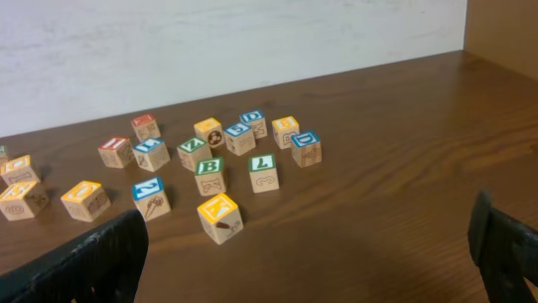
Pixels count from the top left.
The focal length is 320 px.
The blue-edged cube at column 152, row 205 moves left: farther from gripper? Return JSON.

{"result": true}

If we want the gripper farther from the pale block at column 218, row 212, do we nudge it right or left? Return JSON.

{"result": "right"}

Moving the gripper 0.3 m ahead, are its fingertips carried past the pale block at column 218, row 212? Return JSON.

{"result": true}

